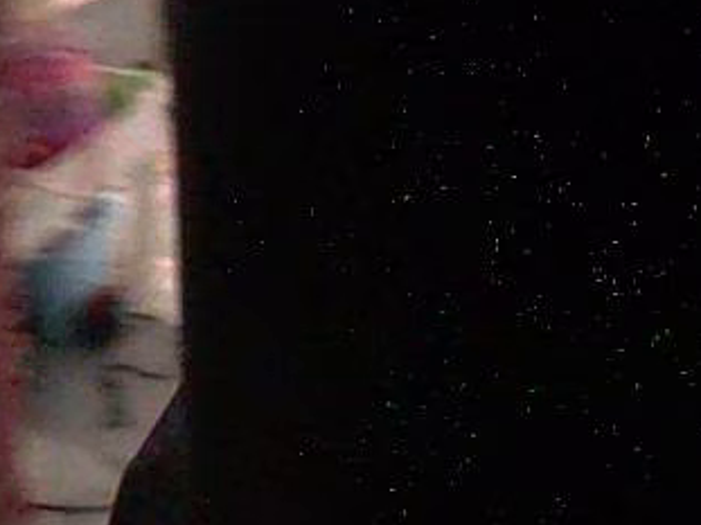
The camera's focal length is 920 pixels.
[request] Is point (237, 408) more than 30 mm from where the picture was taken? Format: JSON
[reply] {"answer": true}
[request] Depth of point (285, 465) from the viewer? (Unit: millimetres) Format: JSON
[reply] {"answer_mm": 65}
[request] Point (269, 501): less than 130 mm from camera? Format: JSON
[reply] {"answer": true}
